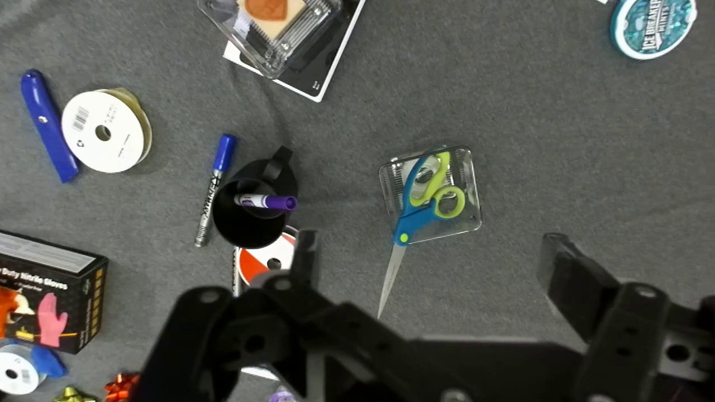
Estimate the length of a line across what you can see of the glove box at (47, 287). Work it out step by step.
True size ≈ 13.6 cm
Endpoints: (34, 344), (58, 244)
Apparent size = √((58 - 34)² + (344 - 244)²) = 103 px
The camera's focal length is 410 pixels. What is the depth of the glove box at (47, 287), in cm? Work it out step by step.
Depth = focal length × true size / apparent size = 410 × 13.6 / 103 = 54.1 cm
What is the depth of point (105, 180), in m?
0.534
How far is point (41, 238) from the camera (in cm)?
56.4
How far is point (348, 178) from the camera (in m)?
0.526
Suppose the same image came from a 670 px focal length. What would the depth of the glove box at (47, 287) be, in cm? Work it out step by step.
Depth = focal length × true size / apparent size = 670 × 13.6 / 103 = 88.5 cm
